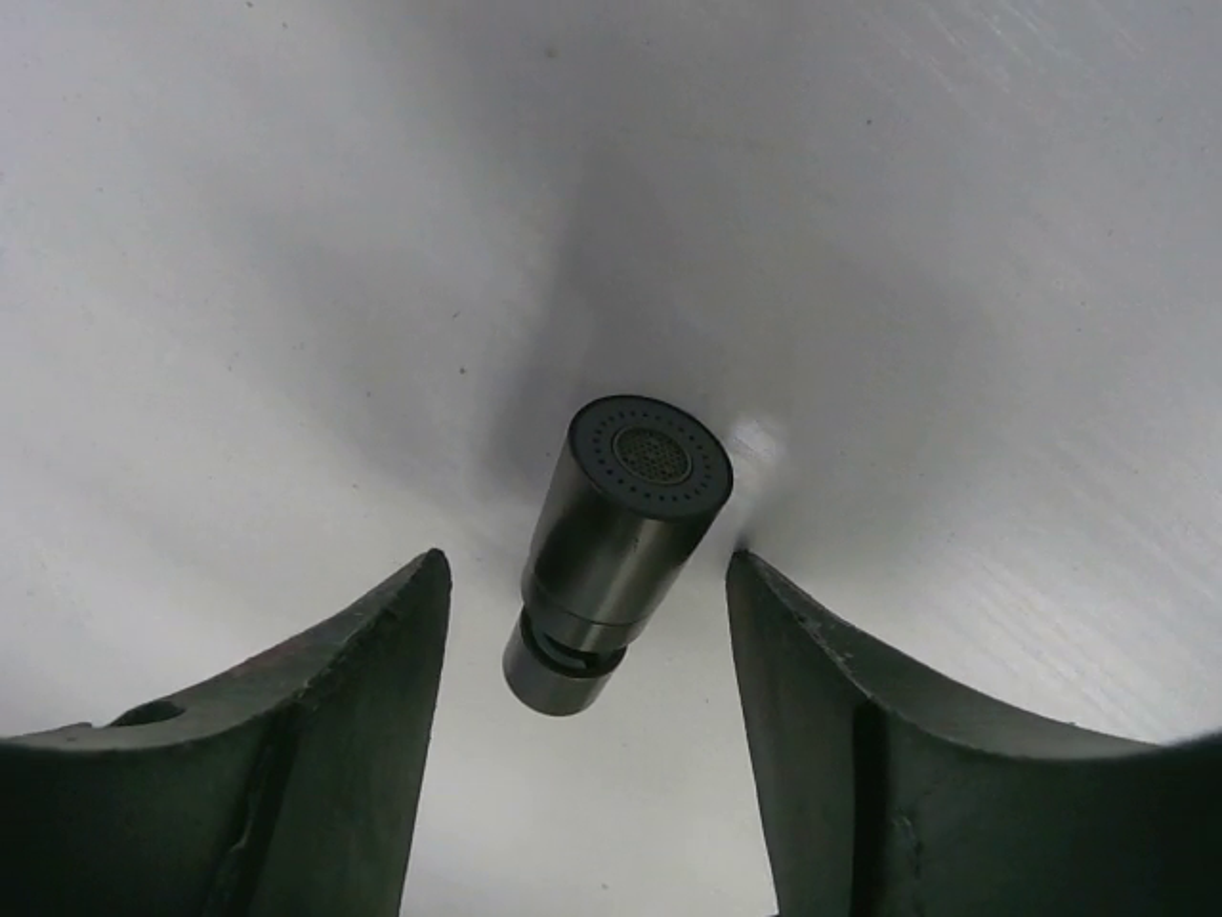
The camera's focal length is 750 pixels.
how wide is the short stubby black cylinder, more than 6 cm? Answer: no
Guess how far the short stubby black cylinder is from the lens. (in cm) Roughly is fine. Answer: 12 cm from the camera.
